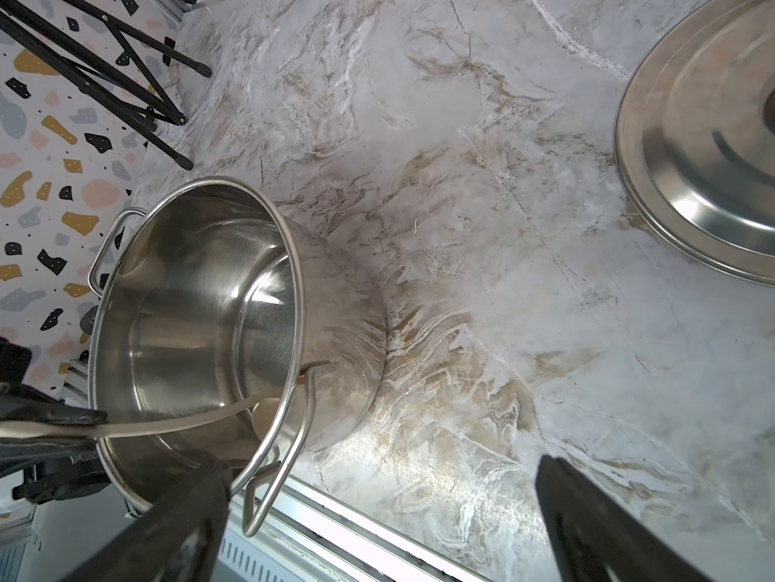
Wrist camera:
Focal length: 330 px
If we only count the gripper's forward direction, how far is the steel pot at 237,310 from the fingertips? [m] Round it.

Approximately 0.33 meters.

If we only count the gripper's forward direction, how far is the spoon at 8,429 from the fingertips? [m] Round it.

Approximately 0.05 meters.

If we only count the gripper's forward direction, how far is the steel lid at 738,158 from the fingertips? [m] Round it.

Approximately 0.22 meters.

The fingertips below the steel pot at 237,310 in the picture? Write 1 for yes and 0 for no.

1.

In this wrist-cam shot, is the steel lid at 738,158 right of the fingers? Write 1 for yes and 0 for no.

1

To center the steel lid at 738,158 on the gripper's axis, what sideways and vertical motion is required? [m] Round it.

You'd move 0.28 meters right and 0.06 meters up.

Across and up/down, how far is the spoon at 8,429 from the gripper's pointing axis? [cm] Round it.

It's 18 centimeters left and 4 centimeters down.

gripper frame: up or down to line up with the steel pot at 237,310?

Move down.

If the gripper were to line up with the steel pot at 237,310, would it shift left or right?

Pretty sure it's left.

